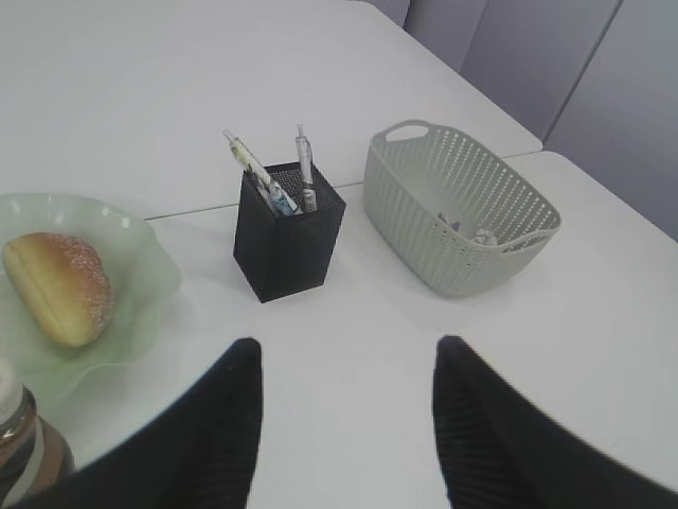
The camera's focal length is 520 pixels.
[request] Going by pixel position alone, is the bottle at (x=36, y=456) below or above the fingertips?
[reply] below
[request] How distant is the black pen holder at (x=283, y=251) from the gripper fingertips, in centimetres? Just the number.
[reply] 34.7
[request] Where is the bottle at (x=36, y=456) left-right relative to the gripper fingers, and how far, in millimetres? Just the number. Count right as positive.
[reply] -154
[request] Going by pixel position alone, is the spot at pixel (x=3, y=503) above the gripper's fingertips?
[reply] no
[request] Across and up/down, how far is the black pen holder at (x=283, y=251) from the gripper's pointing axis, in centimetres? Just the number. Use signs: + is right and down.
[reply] -5.5, 10.6
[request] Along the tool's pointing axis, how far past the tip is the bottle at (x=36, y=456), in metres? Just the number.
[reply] 0.102
